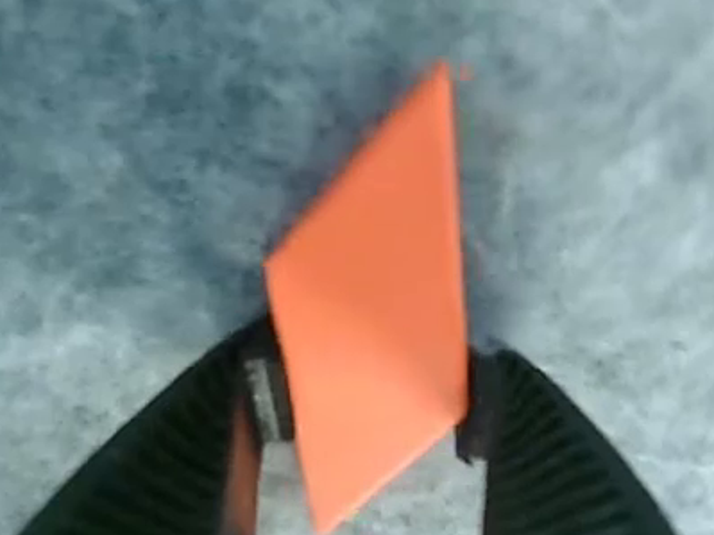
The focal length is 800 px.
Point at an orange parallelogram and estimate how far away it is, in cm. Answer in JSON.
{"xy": [371, 305], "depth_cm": 9.5}
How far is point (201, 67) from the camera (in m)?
0.09
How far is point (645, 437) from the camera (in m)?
0.11
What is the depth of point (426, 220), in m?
0.09
